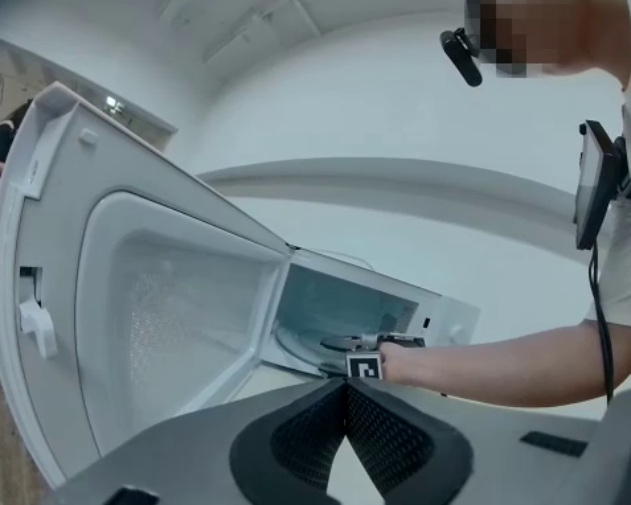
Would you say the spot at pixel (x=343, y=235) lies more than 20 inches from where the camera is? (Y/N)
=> Y.
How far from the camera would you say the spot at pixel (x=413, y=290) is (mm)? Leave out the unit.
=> 371
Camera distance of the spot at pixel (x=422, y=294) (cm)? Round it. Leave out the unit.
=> 37
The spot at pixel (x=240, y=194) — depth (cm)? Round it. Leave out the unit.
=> 152
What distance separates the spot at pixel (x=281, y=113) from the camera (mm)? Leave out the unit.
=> 1229
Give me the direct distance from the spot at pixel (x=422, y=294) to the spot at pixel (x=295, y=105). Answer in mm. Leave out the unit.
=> 1354
